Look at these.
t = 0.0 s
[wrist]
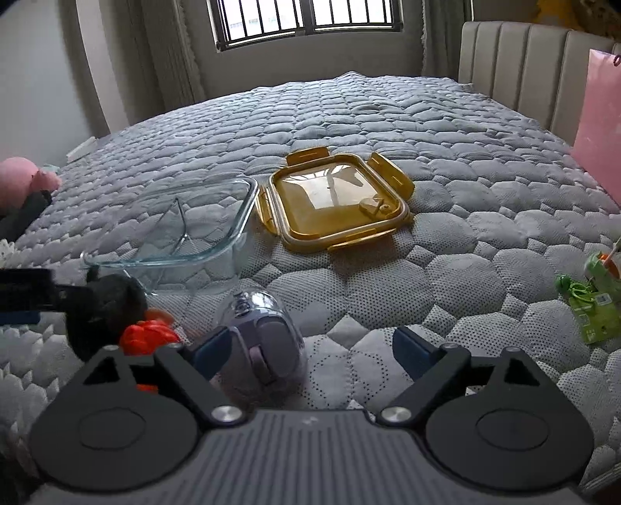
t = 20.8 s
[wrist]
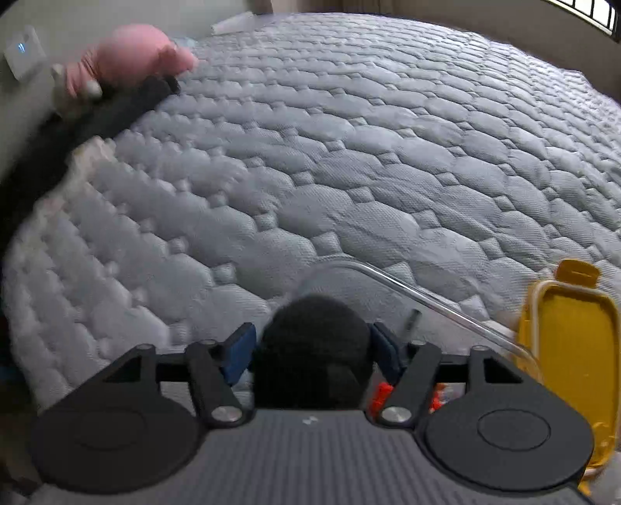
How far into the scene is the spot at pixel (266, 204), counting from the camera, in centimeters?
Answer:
Roughly 30.3 cm
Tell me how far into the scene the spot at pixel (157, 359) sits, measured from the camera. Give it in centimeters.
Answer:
Roughly 7.8 cm
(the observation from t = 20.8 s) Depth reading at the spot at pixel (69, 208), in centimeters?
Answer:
Roughly 38.0 cm
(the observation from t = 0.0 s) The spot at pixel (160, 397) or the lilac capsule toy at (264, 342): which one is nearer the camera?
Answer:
The spot at pixel (160, 397)
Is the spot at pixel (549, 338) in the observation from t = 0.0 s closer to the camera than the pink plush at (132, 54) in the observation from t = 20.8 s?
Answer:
Yes
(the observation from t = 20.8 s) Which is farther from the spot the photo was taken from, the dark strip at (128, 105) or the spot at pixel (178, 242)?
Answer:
The dark strip at (128, 105)
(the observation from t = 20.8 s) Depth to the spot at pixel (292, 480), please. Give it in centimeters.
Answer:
Roughly 4.0 cm
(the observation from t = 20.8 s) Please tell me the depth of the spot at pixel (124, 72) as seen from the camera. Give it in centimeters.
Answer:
Roughly 53.8 cm
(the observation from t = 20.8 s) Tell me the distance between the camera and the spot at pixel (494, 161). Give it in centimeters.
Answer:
Roughly 30.3 cm
